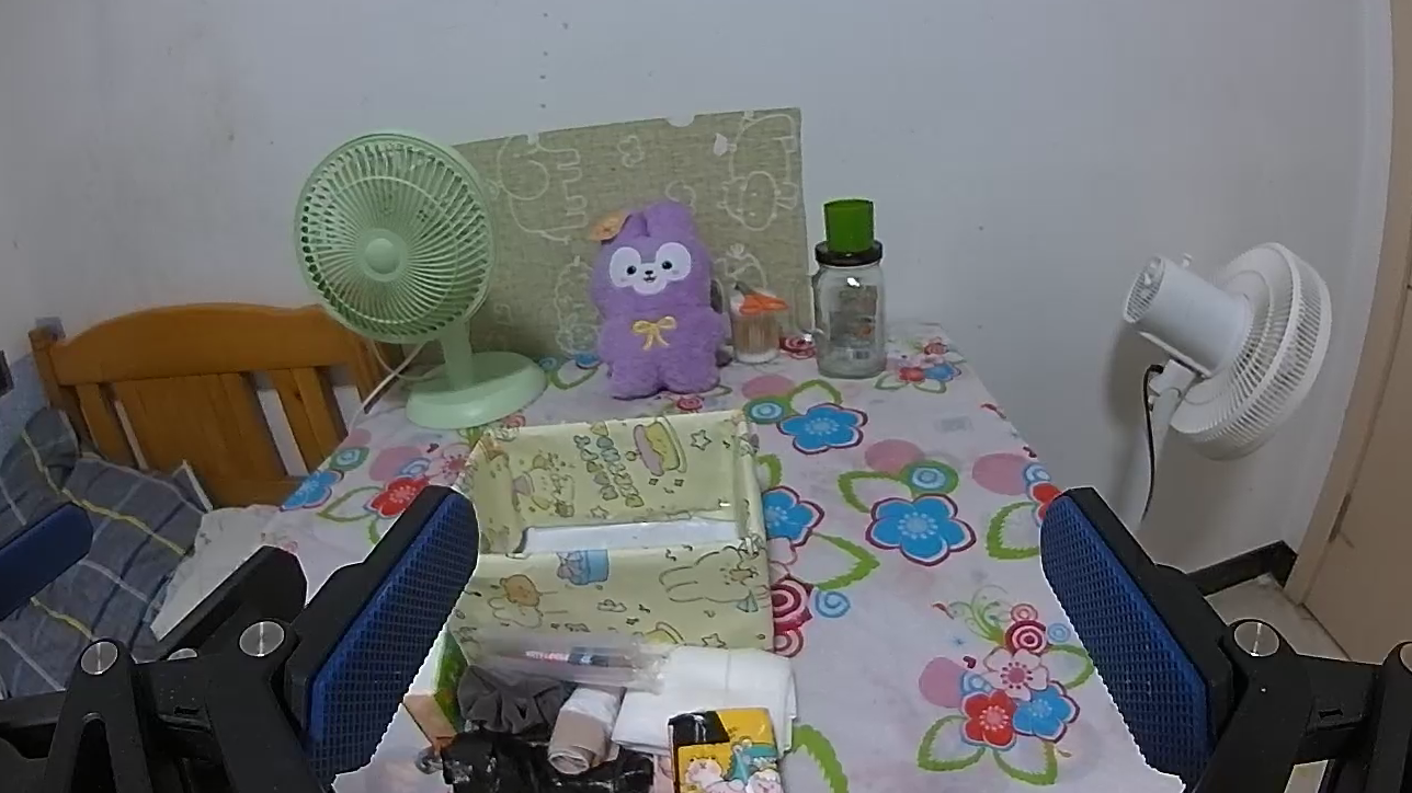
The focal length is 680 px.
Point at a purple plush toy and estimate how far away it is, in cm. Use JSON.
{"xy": [652, 267], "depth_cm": 73.3}
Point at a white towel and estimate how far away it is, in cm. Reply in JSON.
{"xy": [701, 678], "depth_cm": 32.0}
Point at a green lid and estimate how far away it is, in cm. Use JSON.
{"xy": [847, 218], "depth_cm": 67.7}
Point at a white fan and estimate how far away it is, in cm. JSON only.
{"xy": [1249, 332], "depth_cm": 66.7}
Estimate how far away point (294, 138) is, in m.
0.733
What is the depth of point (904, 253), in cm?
83.6
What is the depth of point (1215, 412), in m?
0.678
